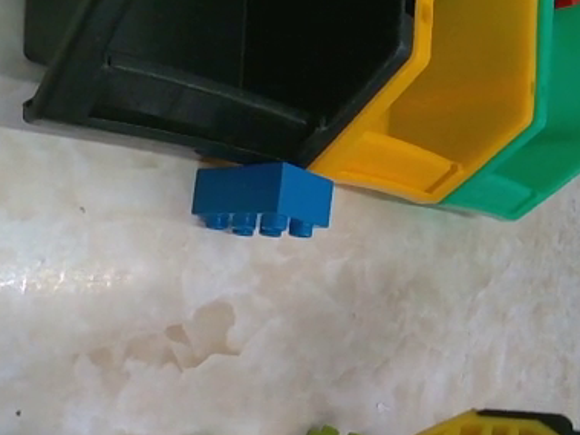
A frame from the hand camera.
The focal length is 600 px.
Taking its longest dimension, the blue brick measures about 6 centimetres.
